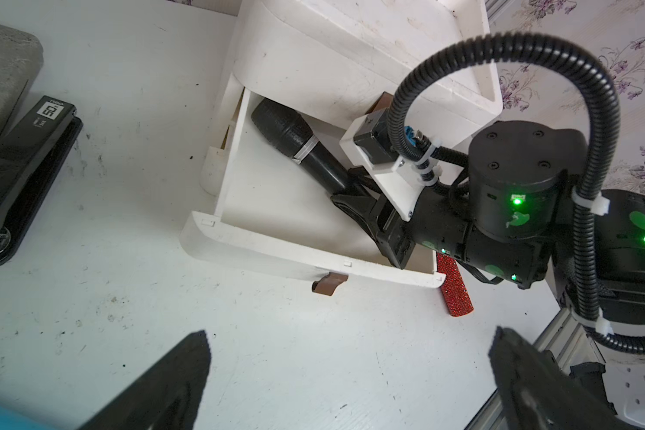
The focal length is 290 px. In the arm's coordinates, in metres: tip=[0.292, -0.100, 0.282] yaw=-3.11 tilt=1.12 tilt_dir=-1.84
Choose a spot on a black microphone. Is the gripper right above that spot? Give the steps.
Black microphone: at (297, 144)
Where the gripper would land: (213, 369)
Offset right in the image ≈ 0.012 m
Offset up in the image ≈ 0.171 m
Image right, in the arm's axes = (cos(yaw), sin(yaw)) = (cos(-3.11), sin(-3.11)) = (-1.000, -0.032)
Image up, in the arm's axes = (-sin(yaw), cos(yaw)) = (0.032, -1.000)
Move = offset right · image right + offset up · image up = 0.012 · (-1.000, -0.032) + 0.171 · (0.032, -1.000) = (-0.007, -0.171) m
Target = tip + move = (0.292, -0.100) + (-0.007, -0.171) = (0.285, -0.271) m
Length of the move = √((-0.007)² + (-0.171)²) = 0.171 m
Lined up (within 0.02 m)? 0.171 ≥ 0.02, so no
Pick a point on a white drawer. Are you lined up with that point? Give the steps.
White drawer: at (257, 247)
Where the gripper would land: (213, 369)
Offset right in the image ≈ -0.010 m, after correcting for the viewing angle (in raw pixels, the point is right of the landing spot)
Offset up in the image ≈ 0.067 m
Image right, in the arm's axes = (cos(yaw), sin(yaw)) = (cos(-3.11), sin(-3.11)) = (-1.000, -0.032)
Image up, in the arm's axes = (-sin(yaw), cos(yaw)) = (0.032, -1.000)
Move = offset right · image right + offset up · image up = -0.010 · (-1.000, -0.032) + 0.067 · (0.032, -1.000) = (0.012, -0.067) m
Target = tip + move = (0.292, -0.100) + (0.012, -0.067) = (0.304, -0.167) m
Length of the move = √(0.012² + (-0.067)²) = 0.068 m
Lined up (within 0.02 m)? 0.068 ≥ 0.02, so no
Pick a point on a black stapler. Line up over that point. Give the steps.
Black stapler: at (10, 175)
Where the gripper would land: (213, 369)
Offset right in the image ≈ -0.189 m
Offset up in the image ≈ 0.121 m
Image right, in the arm's axes = (cos(yaw), sin(yaw)) = (cos(-3.11), sin(-3.11)) = (-1.000, -0.032)
Image up, in the arm's axes = (-sin(yaw), cos(yaw)) = (0.032, -1.000)
Move = offset right · image right + offset up · image up = -0.189 · (-1.000, -0.032) + 0.121 · (0.032, -1.000) = (0.193, -0.115) m
Target = tip + move = (0.292, -0.100) + (0.193, -0.115) = (0.485, -0.215) m
Length of the move = √(0.193² + (-0.115)²) = 0.225 m
Lined up before the move (within 0.02 m)? 0.225 ≥ 0.02, so no
